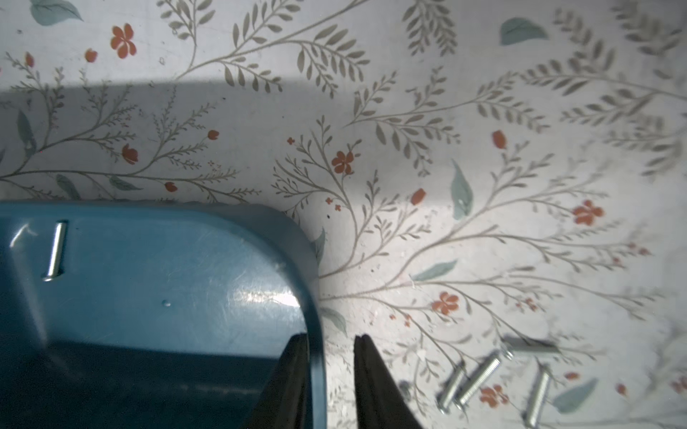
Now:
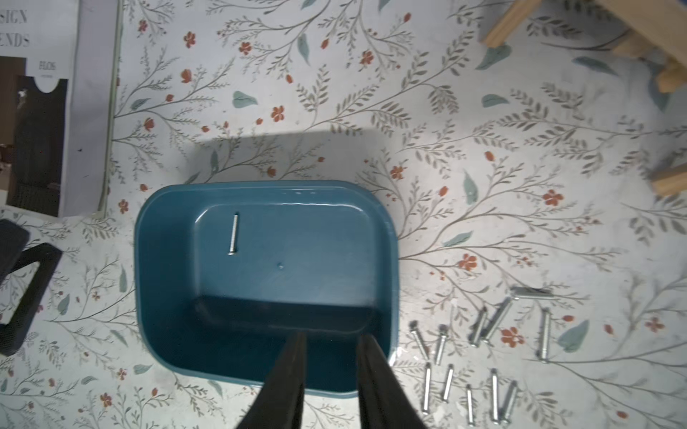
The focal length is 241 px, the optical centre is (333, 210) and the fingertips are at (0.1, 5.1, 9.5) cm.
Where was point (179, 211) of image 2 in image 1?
out of view
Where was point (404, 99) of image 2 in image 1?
[358, 20]
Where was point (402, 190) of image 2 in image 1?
[352, 193]
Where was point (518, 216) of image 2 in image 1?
[530, 240]
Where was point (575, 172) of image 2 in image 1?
[633, 172]
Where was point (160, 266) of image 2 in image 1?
out of view
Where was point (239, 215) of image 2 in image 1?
[71, 225]
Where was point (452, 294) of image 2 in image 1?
[419, 344]
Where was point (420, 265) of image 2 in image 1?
[377, 306]
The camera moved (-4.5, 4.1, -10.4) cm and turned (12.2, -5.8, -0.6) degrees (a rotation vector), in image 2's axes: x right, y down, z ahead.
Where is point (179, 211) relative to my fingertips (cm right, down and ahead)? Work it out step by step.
Same point in image 1: out of view, so can't triangulate
Depth ≈ 26.9 cm
Right of the camera = (x − centre x) × depth / focal length = (179 − 333) × 26.9 / 241 = -17.2 cm
Down from the camera = (y − centre y) × depth / focal length = (211 − 210) × 26.9 / 241 = 0.1 cm
Offset = (right, down, depth) − fingertips = (-17.2, 0.1, 26.9) − (0.1, 5.1, 9.5) = (-17.3, -5.0, 17.4) cm
Would closing now pinch that exact spot? no
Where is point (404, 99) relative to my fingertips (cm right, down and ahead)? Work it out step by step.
Same point in image 1: (358, 20)
Lens distortion: small
With the camera's turn undone = (358, 20) rotated by (-12.2, 5.8, 0.6) degrees = (380, 91)
Shift in x = 380 − 404 = -24 px
Pixels from centre = 380 − 333 = 47 px
Depth = (focal length × move right − pixels from centre × move ahead) / shift = (241 × (-4.5) − 47 × (-10.4)) / (-24) = (-1084.5 − (-488.8)) / (-24) = -595.7 / (-24) = 24.8 cm
Right of the camera ≈ 7.4 cm
Down from the camera ≈ -10.7 cm
Offset = (right, down, depth) − fingertips = (7.4, -10.7, 24.8) − (0.1, 5.1, 9.5) = (7.3, -15.8, 15.3) cm
Would closing now pinch that exact spot? no
